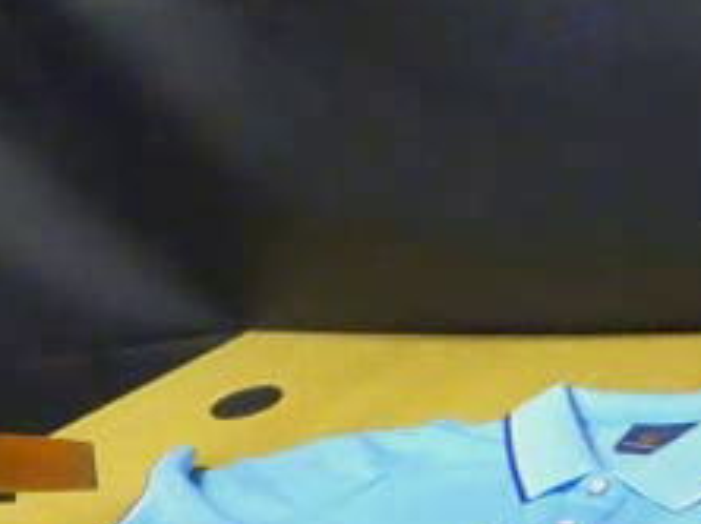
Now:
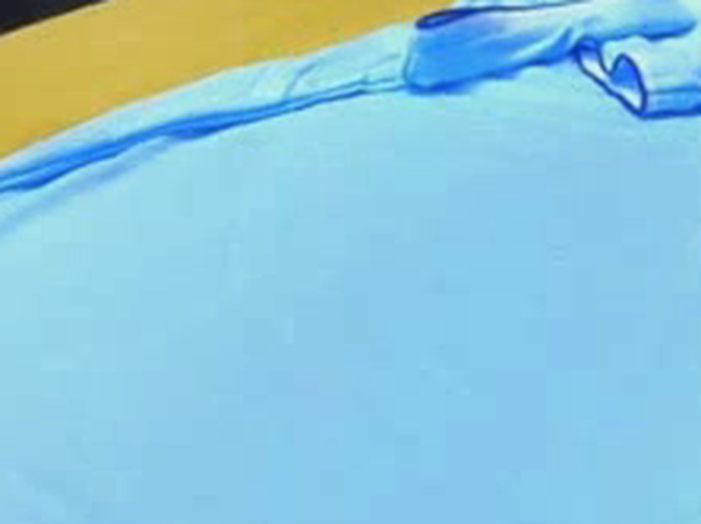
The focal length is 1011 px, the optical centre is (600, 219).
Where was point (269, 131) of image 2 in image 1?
out of view
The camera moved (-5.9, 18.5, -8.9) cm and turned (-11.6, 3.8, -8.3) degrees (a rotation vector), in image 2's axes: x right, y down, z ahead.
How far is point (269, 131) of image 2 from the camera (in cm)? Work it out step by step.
In image 1: out of view, so can't triangulate
Estimated depth ≈ 40.2 cm
